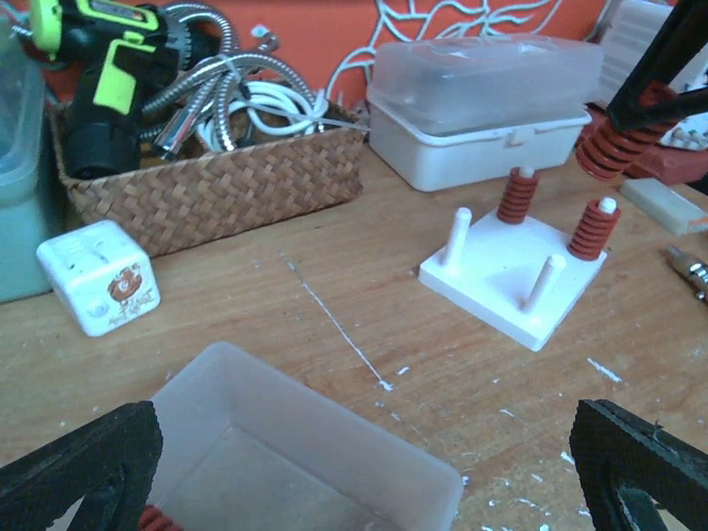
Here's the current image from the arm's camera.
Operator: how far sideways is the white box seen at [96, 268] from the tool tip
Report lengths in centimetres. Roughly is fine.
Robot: 18 to the left
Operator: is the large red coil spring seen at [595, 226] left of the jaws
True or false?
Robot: false
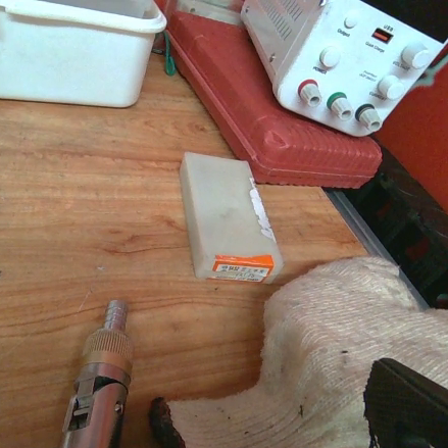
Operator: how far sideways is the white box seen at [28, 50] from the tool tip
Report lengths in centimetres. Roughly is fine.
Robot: 10 to the left
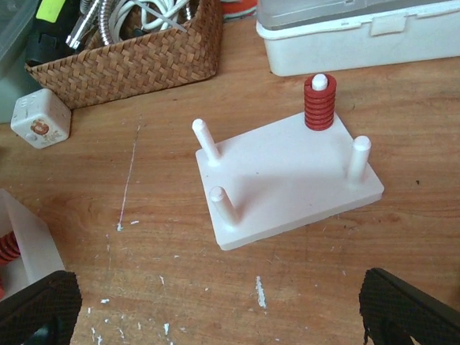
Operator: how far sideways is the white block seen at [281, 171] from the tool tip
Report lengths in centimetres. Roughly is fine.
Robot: 6 to the right
